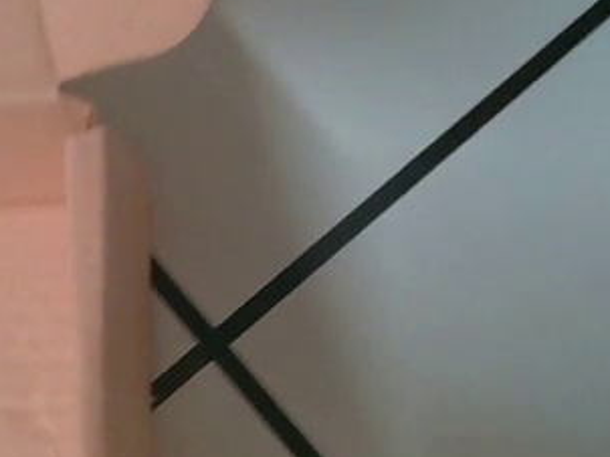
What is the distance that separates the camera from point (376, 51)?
0.15 metres

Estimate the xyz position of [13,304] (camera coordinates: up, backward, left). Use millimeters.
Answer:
(-14, -144, 54)

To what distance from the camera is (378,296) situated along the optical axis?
0.15 m

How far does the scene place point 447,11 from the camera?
156mm

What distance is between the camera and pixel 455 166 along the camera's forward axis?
151 millimetres

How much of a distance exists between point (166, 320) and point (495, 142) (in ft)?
0.23

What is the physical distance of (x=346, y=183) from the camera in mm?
149

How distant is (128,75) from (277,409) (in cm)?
6.9

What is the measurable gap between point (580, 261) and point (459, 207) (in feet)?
0.08

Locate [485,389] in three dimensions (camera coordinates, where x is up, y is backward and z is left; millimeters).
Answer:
(-28, -144, -32)

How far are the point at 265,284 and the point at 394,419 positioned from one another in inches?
1.31

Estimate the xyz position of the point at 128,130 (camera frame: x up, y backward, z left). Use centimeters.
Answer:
(1.9, -15.0, 3.4)

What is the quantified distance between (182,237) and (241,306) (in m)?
0.02

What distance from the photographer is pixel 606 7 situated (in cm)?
15.7

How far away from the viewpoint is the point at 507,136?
0.15 metres

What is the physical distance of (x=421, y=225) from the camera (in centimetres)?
14.8

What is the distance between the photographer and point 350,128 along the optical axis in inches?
5.95

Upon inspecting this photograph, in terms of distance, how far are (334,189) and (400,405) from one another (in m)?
0.04
